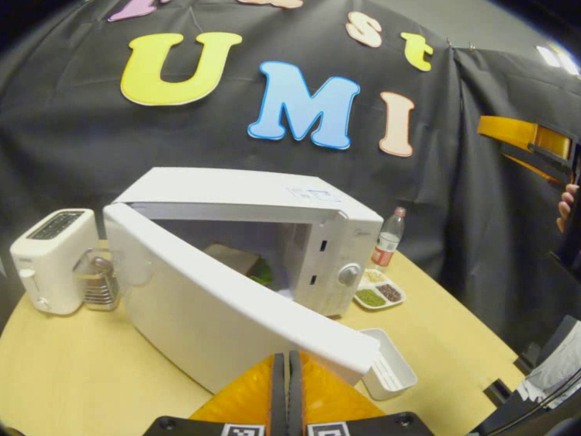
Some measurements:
- What's the camera depth reading for the surface at column 364, row 126, in meters? Format: JSON
- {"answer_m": 0.853}
- Figure out whether the surface at column 128, row 266 or the surface at column 240, row 108 is nearer the camera. Format: JSON
- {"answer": "surface at column 128, row 266"}
- Okay, how far behind the surface at column 206, row 358 does the surface at column 238, row 135 sit, in meters? Format: JSON
- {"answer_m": 0.501}
